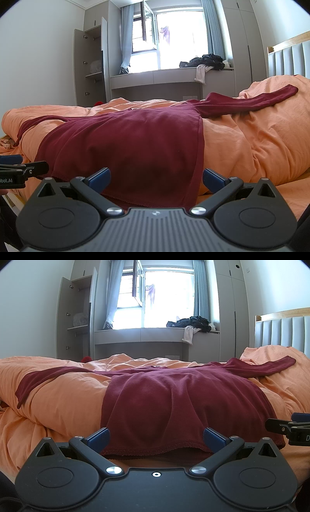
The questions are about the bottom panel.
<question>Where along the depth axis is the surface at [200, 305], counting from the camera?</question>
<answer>The camera is 2139 millimeters from the surface at [200, 305].</answer>
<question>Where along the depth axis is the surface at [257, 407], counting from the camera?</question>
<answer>The camera is 290 millimeters from the surface at [257, 407].</answer>
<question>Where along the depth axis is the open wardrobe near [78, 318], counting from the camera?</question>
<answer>The camera is 1897 millimeters from the open wardrobe near [78, 318].</answer>
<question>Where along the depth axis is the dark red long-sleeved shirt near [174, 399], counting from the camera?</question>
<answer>The camera is 260 millimeters from the dark red long-sleeved shirt near [174, 399].</answer>
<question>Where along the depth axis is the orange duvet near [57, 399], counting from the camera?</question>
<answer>The camera is 300 millimeters from the orange duvet near [57, 399].</answer>
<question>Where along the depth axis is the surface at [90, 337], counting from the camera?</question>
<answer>The camera is 1744 millimeters from the surface at [90, 337].</answer>
